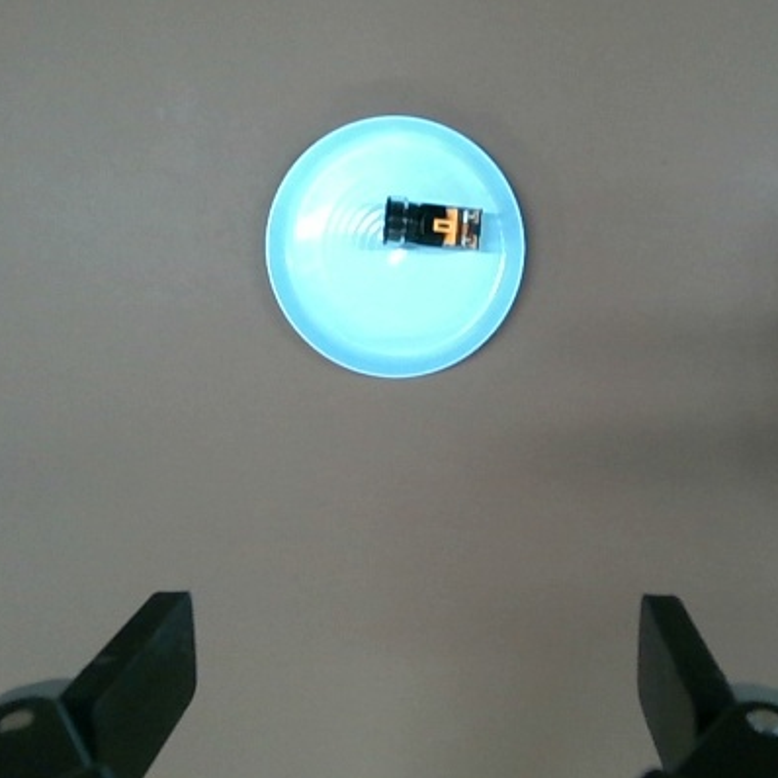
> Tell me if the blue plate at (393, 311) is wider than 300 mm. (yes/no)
no
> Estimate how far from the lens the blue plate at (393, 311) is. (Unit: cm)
Its depth is about 55.8 cm.
